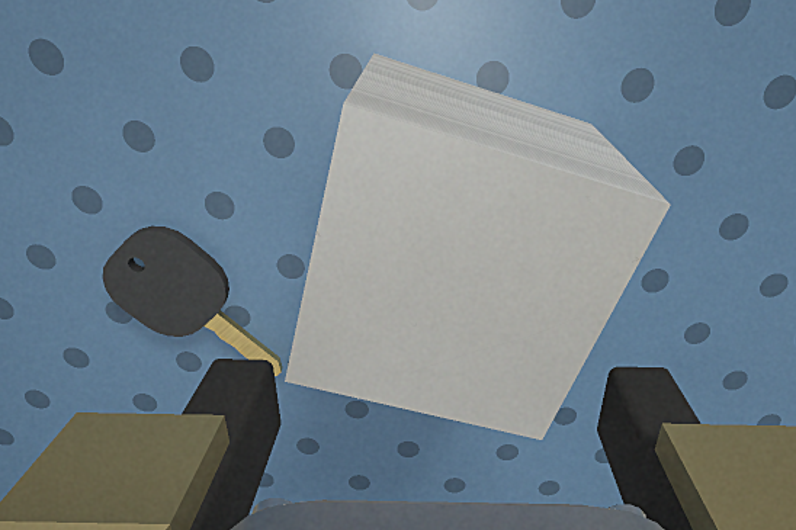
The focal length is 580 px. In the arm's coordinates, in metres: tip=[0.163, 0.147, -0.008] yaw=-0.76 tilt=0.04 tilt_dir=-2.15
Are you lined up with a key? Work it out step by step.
Key: at (176, 289)
Going straight down, the gripper lands at: (437, 281)
Gap right in the image ≈ -0.067 m
Gap up in the image ≈ -0.001 m
Image right, in the arm's axes = (cos(yaw), sin(yaw)) = (cos(-0.76), sin(-0.76)) = (0.725, -0.689)
Image up, in the arm's axes = (-sin(yaw), cos(yaw)) = (0.689, 0.725)
Move = gap right × image right + gap up × image up = -0.067 × (0.725, -0.689) + (-0.001) × (0.689, 0.725) = (-0.049, 0.045) m
Target = tip + move = (0.163, 0.147) + (-0.049, 0.045) = (0.114, 0.192) m
Length of the move = √((-0.049)² + 0.045²) = 0.067 m
Lined up (within 0.02 m)? 0.067 ≥ 0.02, so no
